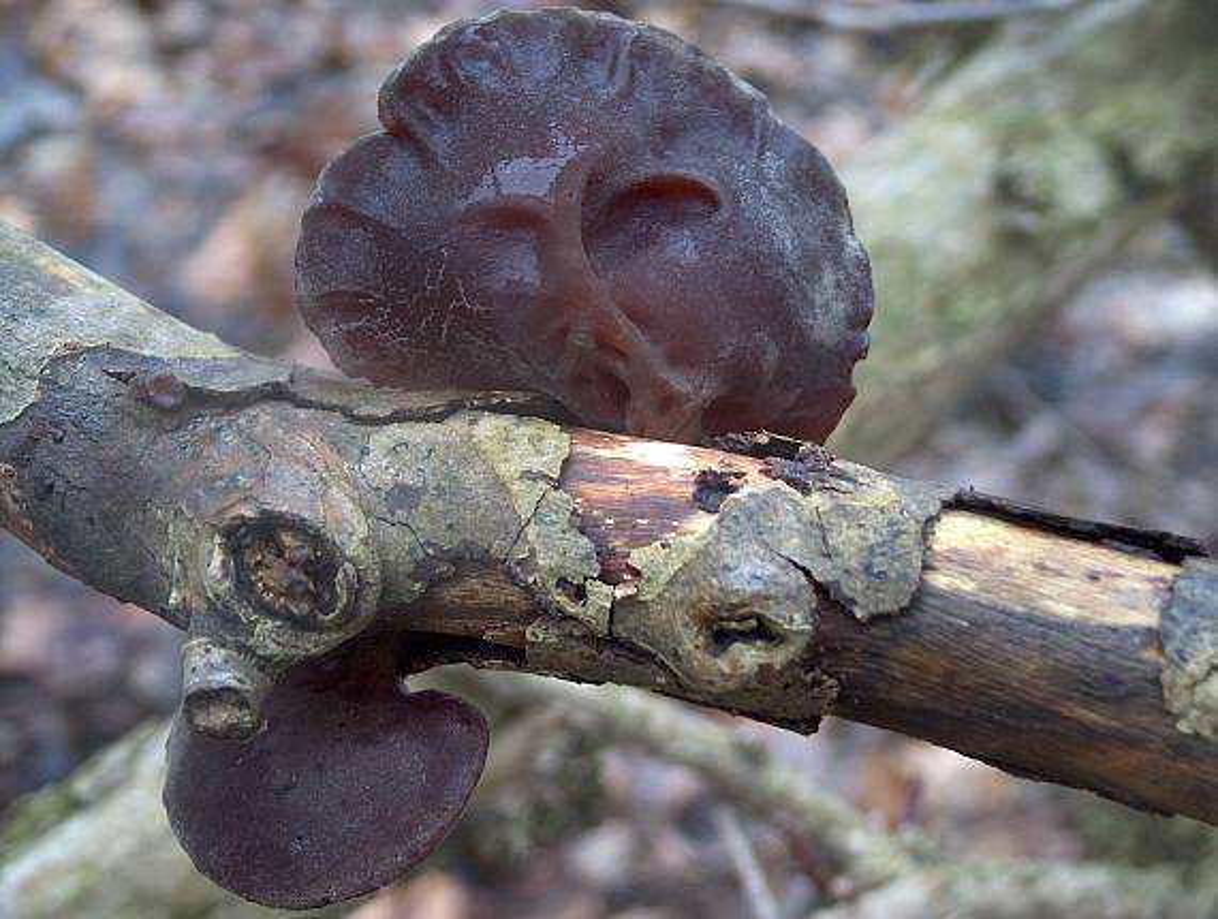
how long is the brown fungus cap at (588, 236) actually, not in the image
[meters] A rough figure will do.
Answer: 0.06 m
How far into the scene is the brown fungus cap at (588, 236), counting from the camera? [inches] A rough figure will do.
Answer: 9 in
